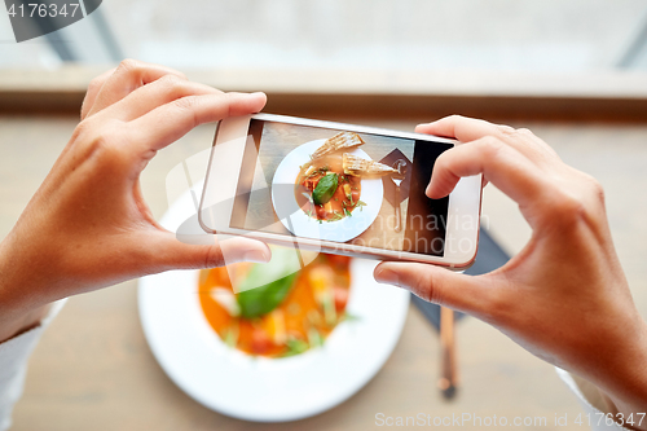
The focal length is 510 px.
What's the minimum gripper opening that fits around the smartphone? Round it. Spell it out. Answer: six centimetres
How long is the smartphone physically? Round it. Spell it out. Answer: fourteen centimetres
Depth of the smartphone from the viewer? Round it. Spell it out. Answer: twenty-five centimetres
